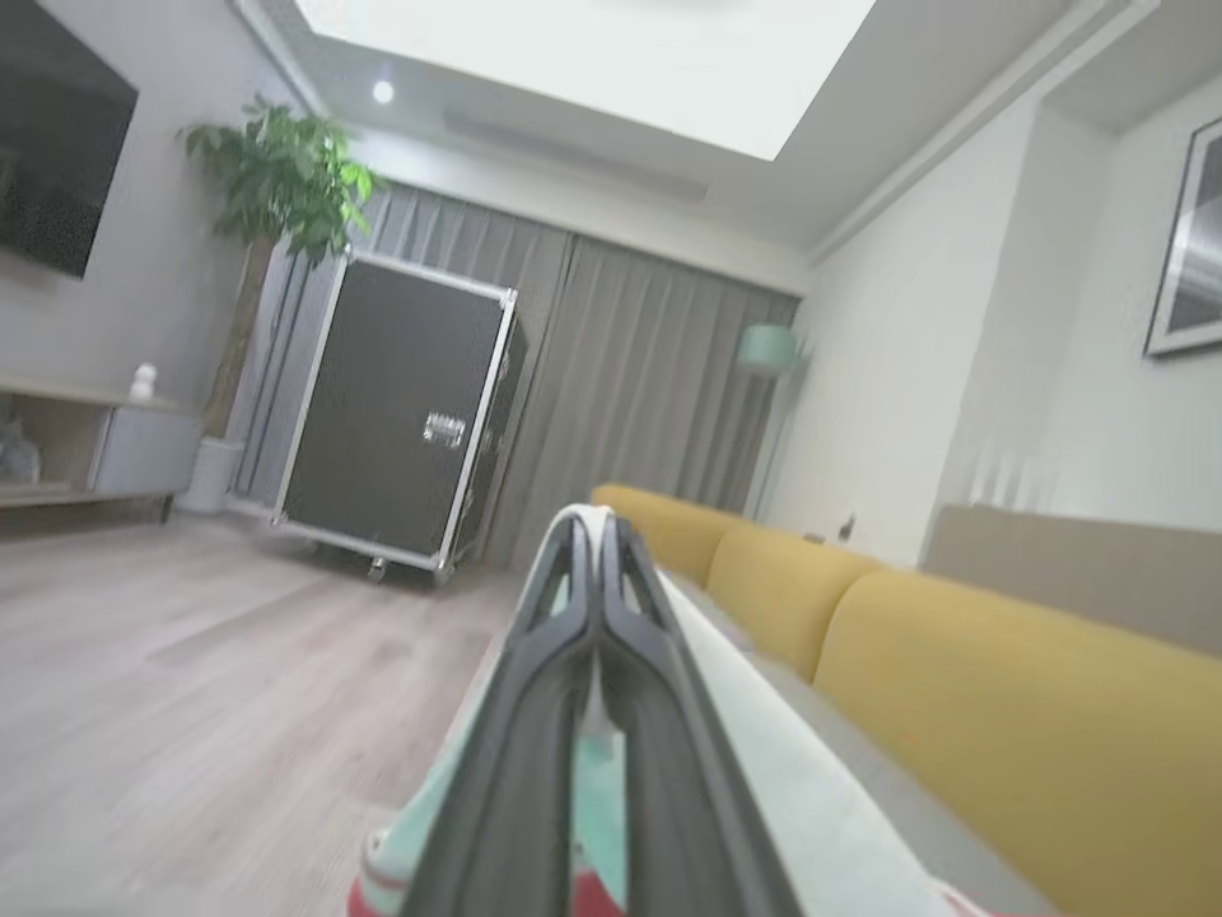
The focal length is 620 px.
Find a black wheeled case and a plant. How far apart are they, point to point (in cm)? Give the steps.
Black wheeled case: pixel (400, 422), depth ≈ 251.1 cm
Plant: pixel (284, 177), depth ≈ 270.9 cm
Difference in the image plane ≈ 124.8 cm
Depth difference = 270.9 − 251.1 = 19.8 cm
Distance = √(difference in the image plane² + depth difference²) = √(124.8² + 19.8²) = 126.4 cm
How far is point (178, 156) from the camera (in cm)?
252.5
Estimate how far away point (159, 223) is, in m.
2.523
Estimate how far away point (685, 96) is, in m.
2.695
